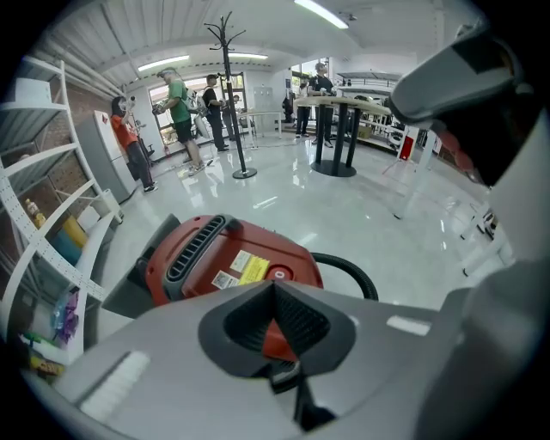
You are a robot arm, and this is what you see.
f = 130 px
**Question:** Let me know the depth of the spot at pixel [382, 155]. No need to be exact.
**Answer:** ~189 centimeters

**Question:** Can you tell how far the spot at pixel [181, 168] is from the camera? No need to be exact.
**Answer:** ~190 centimeters

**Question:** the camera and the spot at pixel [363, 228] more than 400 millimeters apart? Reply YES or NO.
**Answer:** YES

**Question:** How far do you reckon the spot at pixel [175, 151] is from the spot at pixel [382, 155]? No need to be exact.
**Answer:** ~563 centimeters

